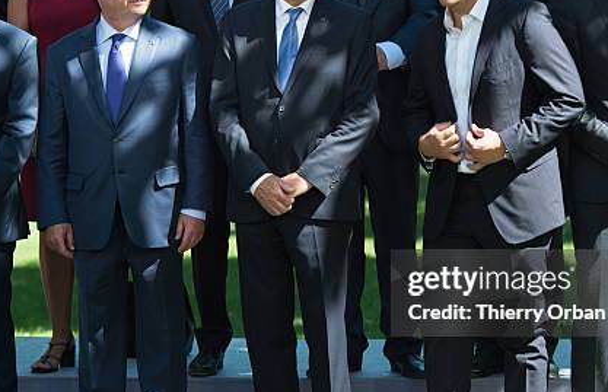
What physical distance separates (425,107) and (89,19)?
71.2 inches

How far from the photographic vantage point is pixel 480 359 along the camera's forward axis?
7.93 meters

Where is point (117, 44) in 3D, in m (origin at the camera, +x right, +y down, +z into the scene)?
(-0.81, -0.66, 7.20)

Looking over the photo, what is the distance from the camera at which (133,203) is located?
7.11m

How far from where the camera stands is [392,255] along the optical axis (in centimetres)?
788

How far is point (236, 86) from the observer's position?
281 inches

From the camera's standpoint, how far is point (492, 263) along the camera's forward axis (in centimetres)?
712

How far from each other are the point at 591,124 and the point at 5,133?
2.51m

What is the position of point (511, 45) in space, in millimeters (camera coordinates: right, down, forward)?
(872, -633, 7013)

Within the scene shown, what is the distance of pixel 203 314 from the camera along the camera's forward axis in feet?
26.8

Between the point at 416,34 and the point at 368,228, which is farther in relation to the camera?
the point at 368,228

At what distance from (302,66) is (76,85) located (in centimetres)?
97

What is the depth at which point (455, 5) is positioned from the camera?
705 cm

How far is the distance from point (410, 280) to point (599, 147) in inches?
48.4

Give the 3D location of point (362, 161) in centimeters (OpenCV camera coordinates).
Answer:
(28, -17, 789)

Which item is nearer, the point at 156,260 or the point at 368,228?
the point at 156,260

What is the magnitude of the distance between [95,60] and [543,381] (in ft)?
7.72

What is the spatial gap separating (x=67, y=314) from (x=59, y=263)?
0.88ft

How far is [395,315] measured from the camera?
26.2 feet

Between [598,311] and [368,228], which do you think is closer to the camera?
[598,311]

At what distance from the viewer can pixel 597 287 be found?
708cm
